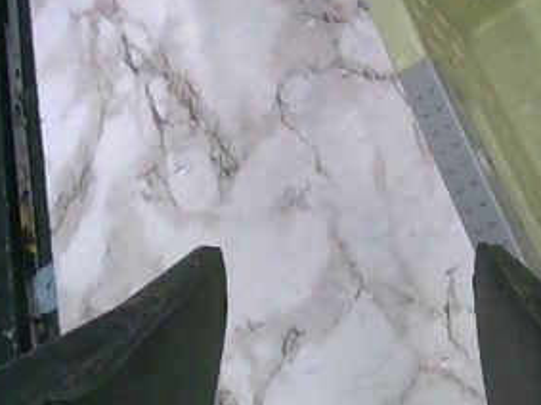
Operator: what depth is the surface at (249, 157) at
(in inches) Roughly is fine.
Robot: 14
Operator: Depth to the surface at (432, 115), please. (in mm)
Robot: 207
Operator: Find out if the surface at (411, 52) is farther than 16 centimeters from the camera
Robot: Yes
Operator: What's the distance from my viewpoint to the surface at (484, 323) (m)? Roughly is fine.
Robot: 0.13
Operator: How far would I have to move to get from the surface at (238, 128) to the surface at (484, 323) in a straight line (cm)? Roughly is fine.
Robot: 25
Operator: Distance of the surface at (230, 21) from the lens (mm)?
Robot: 384
